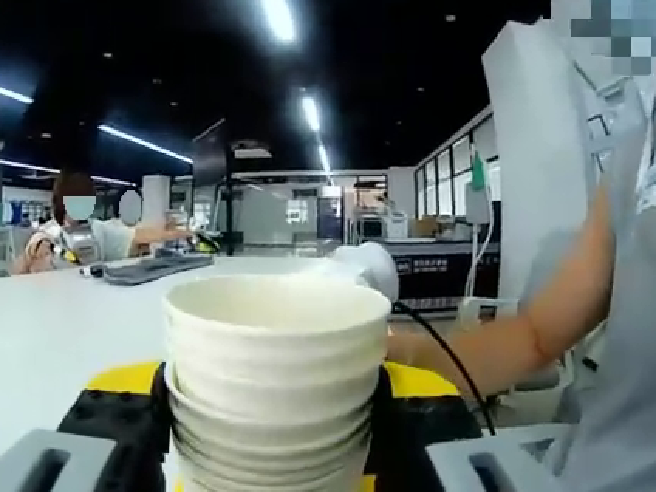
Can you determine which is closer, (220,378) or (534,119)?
(220,378)

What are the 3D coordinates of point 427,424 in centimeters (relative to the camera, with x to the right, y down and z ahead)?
(2.9, 4.9, 7.8)

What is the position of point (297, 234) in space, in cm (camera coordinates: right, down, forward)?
(-54.7, -20.8, 590.4)

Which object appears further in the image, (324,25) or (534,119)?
(324,25)

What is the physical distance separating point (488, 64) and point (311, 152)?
3.90 m

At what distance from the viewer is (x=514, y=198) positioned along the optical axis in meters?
2.44

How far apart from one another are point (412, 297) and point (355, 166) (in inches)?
141.98

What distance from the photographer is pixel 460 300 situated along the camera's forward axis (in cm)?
293.6

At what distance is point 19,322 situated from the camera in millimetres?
390

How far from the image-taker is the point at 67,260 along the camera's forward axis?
1.04 metres

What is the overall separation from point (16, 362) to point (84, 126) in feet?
17.44

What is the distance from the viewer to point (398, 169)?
6518 millimetres

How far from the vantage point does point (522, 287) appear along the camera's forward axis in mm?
2303

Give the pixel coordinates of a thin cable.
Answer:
(460,364)

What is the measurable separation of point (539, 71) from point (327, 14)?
1827 millimetres

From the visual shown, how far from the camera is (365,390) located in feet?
0.29

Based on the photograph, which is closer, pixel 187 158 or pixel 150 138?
pixel 150 138

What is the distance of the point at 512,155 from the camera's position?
238.3cm
